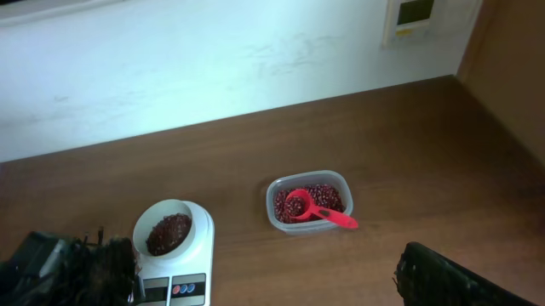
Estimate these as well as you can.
**50 cm — is the spot at (511,77) closer than that to the camera? Reply YES or NO.**
NO.

**Give me the range from the camera to the spot at (441,250). Give it in cm.**
50.6 cm.

**Estimate the distance from the camera to the spot at (532,128). Give it in cm.**
61.0 cm.

**The spot at (151,225) and the spot at (243,182): which one is nearer to the camera?**
The spot at (151,225).

**Which is farther away in this picture, the spot at (95,42) or the spot at (299,206)?**
The spot at (95,42).

**If I drew a straight line from the spot at (299,206) to the spot at (95,42), how long would it be, in cm?**
60.0 cm.

**I'm wondering how far the spot at (243,182) is from the spot at (532,128). Give it in cm.**
66.6 cm.

